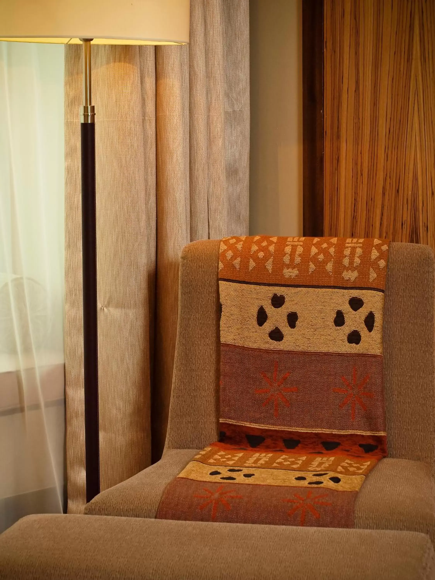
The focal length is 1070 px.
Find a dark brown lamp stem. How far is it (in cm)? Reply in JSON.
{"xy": [91, 282], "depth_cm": 266.8}
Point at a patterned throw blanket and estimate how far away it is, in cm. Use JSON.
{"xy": [293, 384], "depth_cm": 270.6}
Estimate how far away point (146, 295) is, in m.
3.01
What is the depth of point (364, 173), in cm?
303.0
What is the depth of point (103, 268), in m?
2.98
